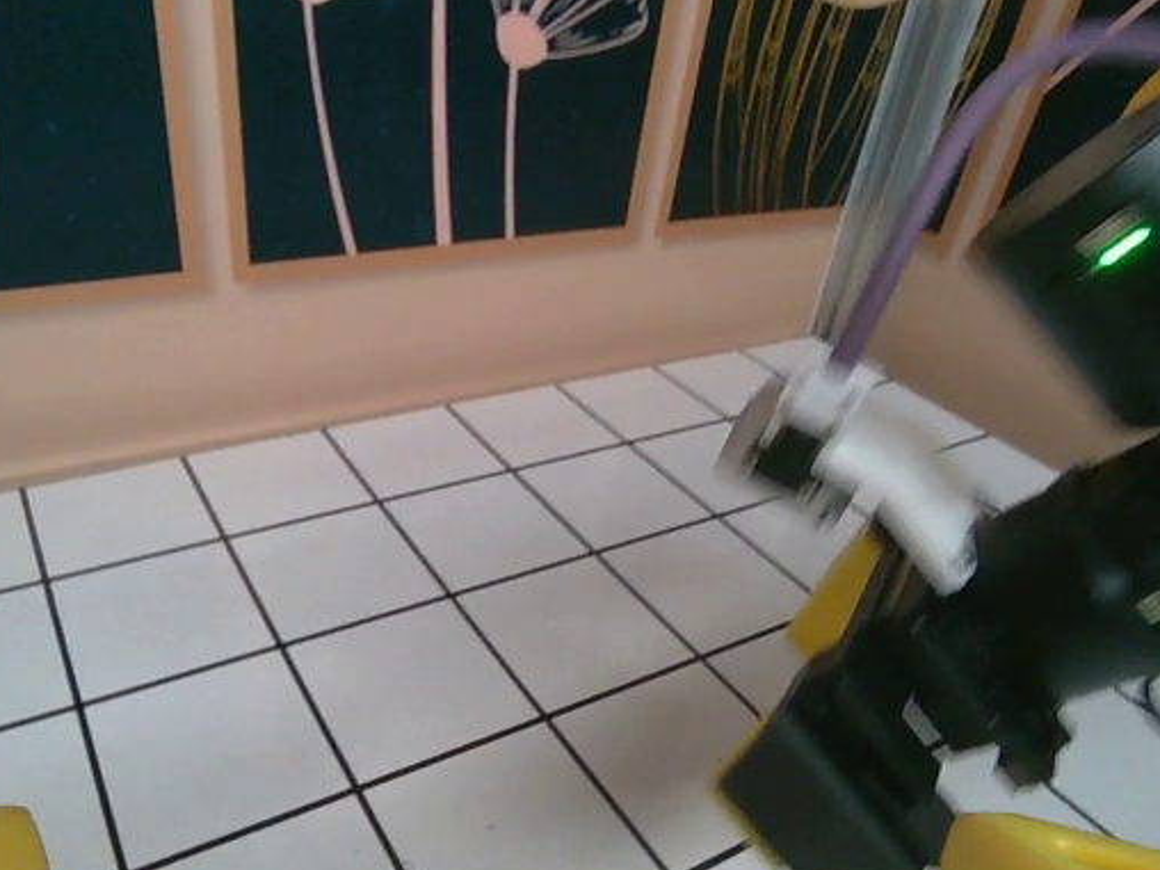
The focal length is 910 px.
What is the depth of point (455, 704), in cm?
44.6
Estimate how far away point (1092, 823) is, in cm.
41.7
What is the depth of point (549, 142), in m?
0.652
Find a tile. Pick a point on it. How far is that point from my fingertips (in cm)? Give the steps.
Where the fingertips would meet: pixel (493, 854), depth: about 9.4 cm
Tile: pixel (416, 667), depth: about 46.4 cm
Forward = object depth - fingertip depth = 46.4 - 9.4 = 37.0 cm
Right of the fingertips: about -3.4 cm
Down from the fingertips: about 3.9 cm
Straight-line distance = sqrt(forward^2 + right^2 + down^2) = sqrt(37.0^2 + (-3.4)^2 + 3.9^2) = 37.4 cm
